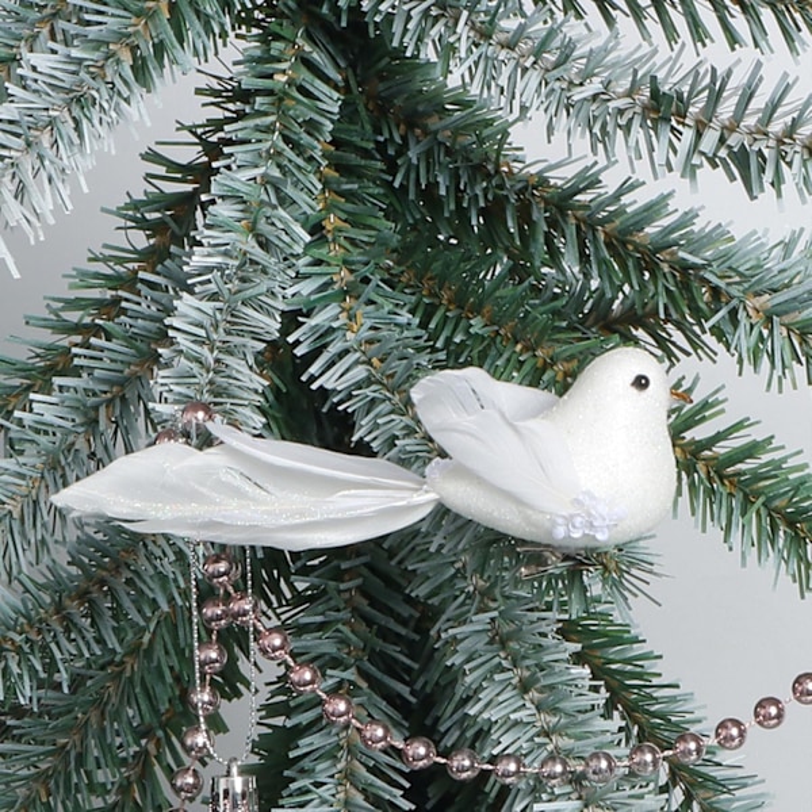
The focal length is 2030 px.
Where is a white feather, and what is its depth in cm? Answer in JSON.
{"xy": [253, 494], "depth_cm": 57.8}
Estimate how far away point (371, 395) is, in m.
0.606
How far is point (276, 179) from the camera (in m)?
0.614
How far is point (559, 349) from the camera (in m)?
0.641
